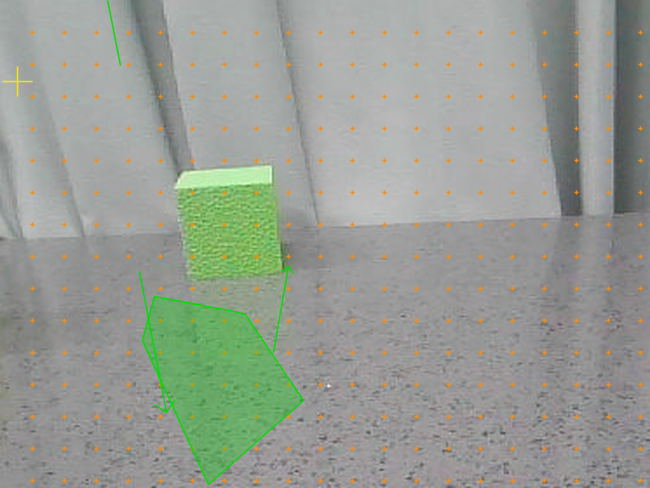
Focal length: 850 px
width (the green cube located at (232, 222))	62mm.
